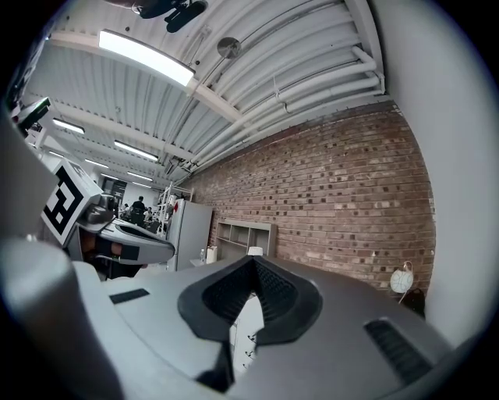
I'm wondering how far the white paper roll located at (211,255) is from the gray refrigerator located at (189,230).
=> 59.3 centimetres
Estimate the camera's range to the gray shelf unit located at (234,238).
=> 138.8 centimetres
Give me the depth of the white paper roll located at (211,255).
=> 129.5 centimetres
